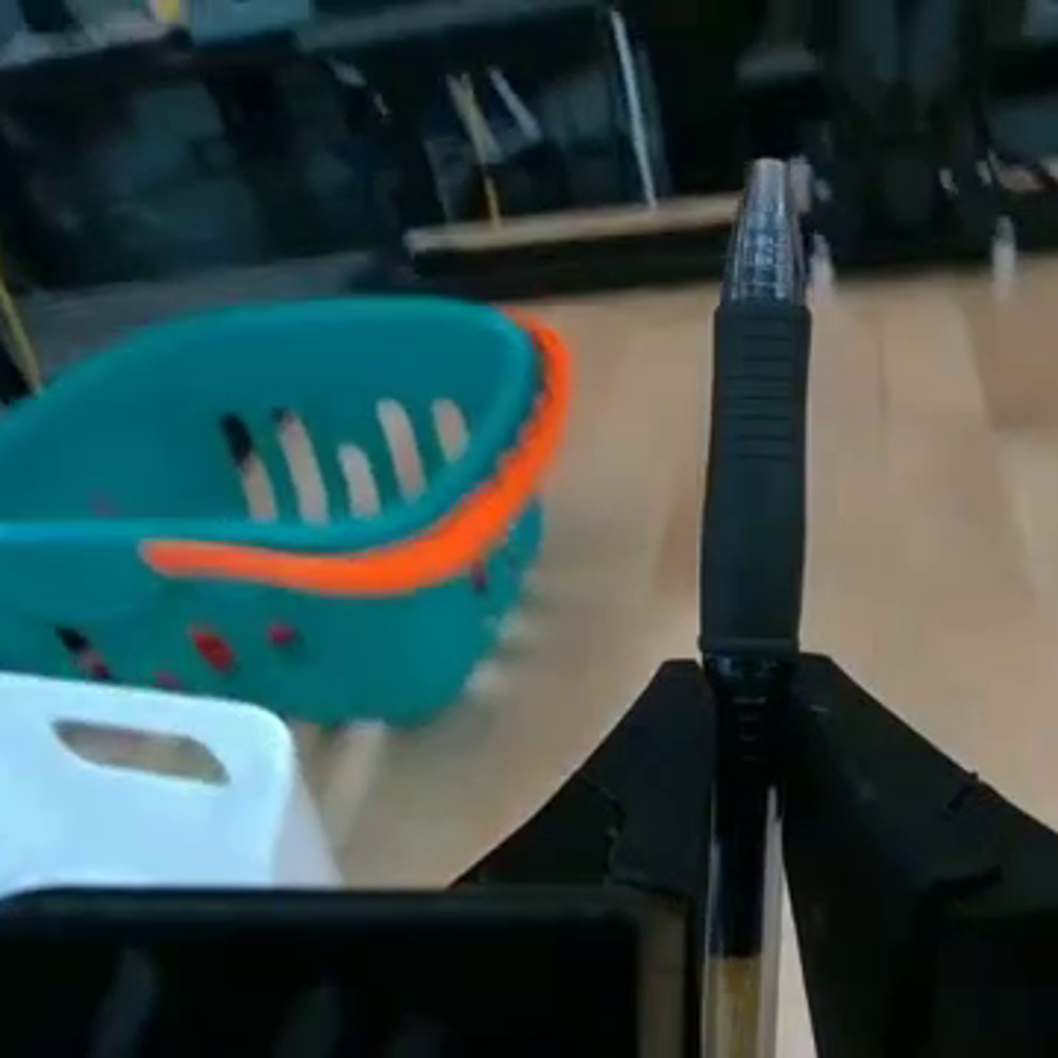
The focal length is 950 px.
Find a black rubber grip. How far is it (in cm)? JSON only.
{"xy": [762, 327], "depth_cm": 9.9}
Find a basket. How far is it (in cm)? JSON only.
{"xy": [189, 533], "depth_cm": 26.3}
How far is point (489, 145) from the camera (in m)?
2.597
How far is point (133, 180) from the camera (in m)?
3.210
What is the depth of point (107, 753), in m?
0.267
